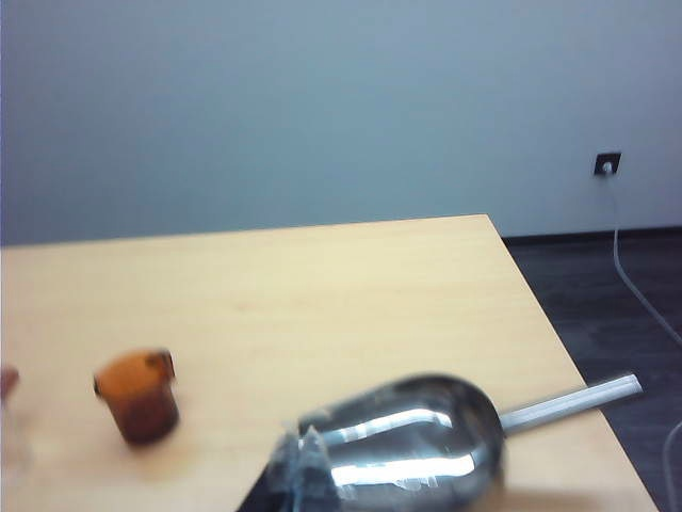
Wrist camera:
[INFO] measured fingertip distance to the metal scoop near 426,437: 12.3 in
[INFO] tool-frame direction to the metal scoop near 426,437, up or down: down
